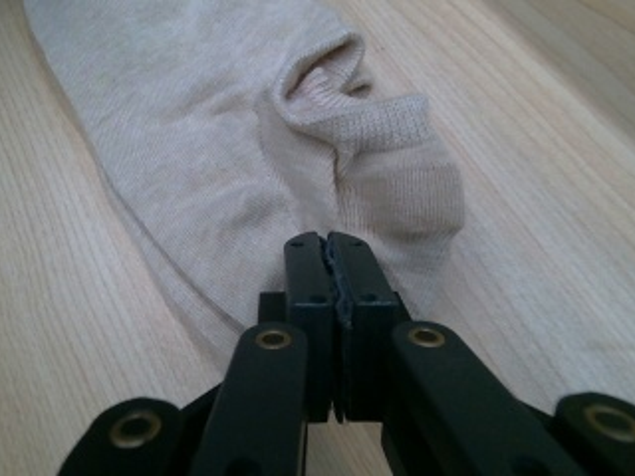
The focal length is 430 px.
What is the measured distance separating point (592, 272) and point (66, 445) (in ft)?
0.48

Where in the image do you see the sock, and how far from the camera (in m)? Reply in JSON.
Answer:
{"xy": [193, 129], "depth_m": 0.133}

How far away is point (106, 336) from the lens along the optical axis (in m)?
0.12

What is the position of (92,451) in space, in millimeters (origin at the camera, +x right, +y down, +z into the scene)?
(-27, 26, 49)

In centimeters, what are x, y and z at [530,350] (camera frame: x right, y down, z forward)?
(5.3, 2.8, 11.3)

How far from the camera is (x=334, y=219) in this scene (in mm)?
102

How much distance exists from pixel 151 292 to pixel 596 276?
0.394ft

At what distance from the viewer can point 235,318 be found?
0.338 feet

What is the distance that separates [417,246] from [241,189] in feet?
0.15

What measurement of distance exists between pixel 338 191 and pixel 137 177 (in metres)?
0.07

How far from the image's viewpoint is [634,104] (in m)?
0.14

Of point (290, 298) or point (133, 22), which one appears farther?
point (133, 22)

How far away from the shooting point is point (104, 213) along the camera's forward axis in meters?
0.13

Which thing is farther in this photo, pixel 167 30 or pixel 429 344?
pixel 167 30

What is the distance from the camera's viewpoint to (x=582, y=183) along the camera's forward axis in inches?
5.01

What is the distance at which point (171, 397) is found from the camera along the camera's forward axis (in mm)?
110

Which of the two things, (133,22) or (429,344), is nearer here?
(429,344)

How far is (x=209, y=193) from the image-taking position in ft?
0.37
